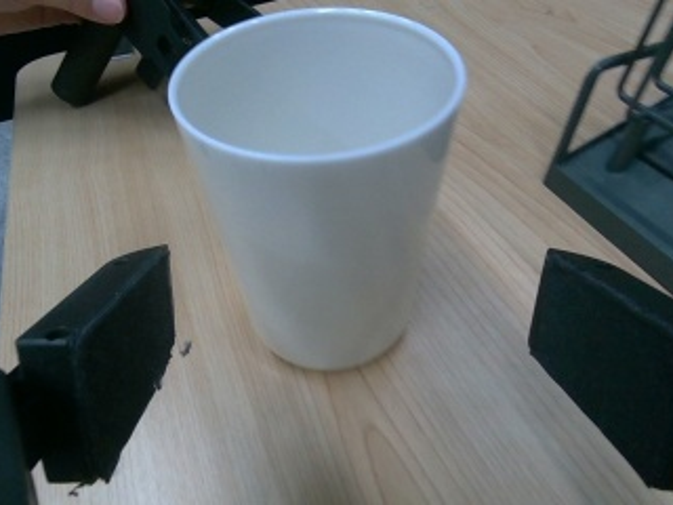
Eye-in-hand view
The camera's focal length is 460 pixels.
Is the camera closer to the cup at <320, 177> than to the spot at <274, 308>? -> yes
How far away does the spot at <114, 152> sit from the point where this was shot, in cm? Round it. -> 26
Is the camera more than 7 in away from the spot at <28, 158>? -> yes
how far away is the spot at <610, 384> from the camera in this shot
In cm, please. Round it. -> 8
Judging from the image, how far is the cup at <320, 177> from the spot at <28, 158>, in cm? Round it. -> 25
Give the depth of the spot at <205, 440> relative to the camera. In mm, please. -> 154
